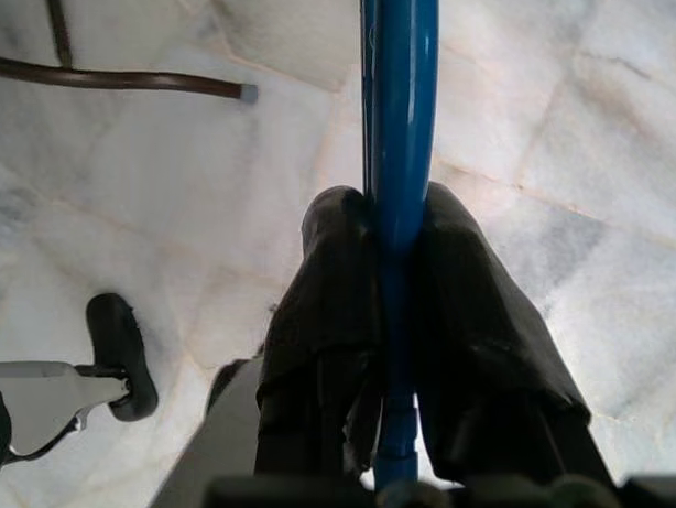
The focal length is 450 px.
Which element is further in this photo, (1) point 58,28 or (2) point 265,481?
(1) point 58,28

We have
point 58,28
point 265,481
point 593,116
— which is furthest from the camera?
point 593,116

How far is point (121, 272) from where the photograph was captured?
0.662 m

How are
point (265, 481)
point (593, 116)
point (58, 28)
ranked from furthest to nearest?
point (593, 116), point (58, 28), point (265, 481)

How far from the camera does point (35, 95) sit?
67.6 cm

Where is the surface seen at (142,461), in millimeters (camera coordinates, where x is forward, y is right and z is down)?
(660, -292, 309)

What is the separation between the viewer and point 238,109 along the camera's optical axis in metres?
0.652

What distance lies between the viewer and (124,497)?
2.180ft

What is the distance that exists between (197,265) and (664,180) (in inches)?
26.38

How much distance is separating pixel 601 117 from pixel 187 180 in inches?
23.60

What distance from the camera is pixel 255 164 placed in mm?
649

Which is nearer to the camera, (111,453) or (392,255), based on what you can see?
(392,255)

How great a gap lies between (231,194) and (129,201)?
0.519ft

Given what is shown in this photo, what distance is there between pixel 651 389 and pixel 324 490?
720 millimetres

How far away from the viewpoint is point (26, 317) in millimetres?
674

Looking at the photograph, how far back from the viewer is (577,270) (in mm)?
623

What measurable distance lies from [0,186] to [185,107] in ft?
1.043

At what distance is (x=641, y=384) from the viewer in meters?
0.618

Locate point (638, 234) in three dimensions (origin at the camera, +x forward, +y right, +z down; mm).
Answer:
(617, 417, -28)

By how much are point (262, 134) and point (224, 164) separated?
0.072 meters

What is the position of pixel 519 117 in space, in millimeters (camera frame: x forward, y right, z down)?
(630, 258, -195)

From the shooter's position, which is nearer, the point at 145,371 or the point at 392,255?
the point at 392,255

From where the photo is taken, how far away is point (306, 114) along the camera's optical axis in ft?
2.116
